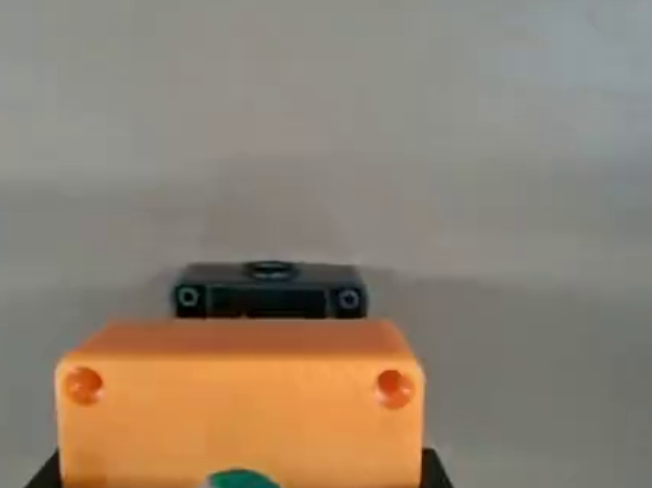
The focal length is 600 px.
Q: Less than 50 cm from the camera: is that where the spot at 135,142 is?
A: Yes.
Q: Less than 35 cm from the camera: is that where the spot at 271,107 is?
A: Yes.
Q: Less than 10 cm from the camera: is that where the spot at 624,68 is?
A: No.
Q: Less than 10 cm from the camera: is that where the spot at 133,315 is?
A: No.
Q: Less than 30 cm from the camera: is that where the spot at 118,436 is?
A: Yes.
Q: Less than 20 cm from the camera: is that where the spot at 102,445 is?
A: Yes.
